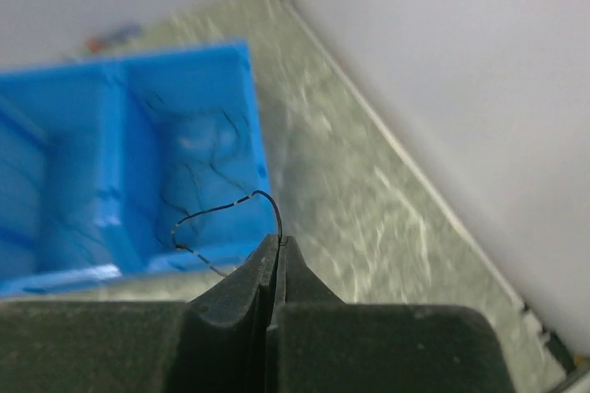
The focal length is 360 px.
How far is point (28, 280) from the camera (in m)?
0.366
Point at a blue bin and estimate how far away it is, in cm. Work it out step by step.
Pixel: (111, 145)
Edge pixels: (85, 64), (113, 279)
Size in pixels = √((113 − 85)² + (279 − 64)²) = 217 px
Real size ≈ 24.0 cm
Distance = focal length × real size / size in pixels = 360 × 24.0 / 217 = 39.8 cm
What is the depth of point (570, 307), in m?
0.402
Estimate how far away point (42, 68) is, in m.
0.399
